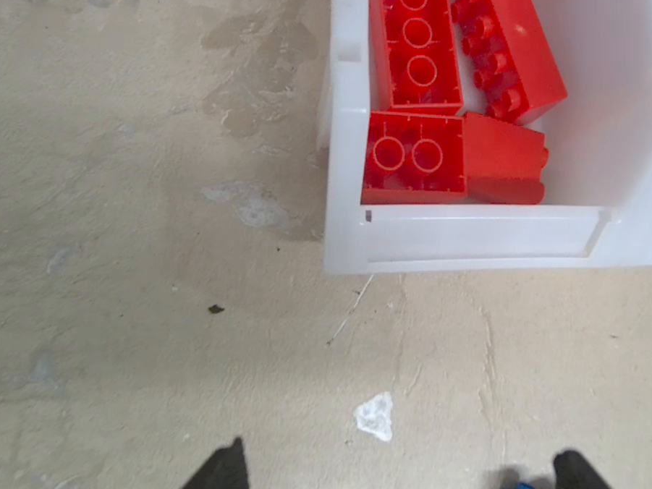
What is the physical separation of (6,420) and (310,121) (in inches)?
5.87

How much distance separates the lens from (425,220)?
0.167m

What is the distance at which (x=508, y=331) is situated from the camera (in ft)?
0.688

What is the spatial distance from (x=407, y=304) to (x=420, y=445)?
53 millimetres

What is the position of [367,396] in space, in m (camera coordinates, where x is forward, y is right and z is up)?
(0.203, 0.018, -0.057)

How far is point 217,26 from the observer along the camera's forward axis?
21.6cm

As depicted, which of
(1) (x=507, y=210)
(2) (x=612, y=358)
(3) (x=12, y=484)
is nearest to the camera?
(1) (x=507, y=210)

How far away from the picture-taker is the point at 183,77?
21.2 cm

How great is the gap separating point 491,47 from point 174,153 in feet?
0.463

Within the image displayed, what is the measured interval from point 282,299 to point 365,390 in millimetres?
48

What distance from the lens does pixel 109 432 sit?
195mm

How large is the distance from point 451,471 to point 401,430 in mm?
27

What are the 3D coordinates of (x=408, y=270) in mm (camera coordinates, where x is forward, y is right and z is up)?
(178, 31, -8)

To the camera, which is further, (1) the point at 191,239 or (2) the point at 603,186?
(1) the point at 191,239

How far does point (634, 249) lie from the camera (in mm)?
176

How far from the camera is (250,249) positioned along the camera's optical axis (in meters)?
0.206

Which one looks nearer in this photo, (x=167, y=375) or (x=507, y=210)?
(x=507, y=210)

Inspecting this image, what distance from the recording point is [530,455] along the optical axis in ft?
0.669

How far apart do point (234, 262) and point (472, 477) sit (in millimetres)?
128

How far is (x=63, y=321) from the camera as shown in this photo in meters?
0.199

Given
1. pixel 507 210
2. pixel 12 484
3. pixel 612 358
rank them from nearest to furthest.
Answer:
pixel 507 210 < pixel 12 484 < pixel 612 358

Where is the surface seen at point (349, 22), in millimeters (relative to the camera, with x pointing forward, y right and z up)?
(137, 7, 60)

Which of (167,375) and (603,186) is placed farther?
(167,375)
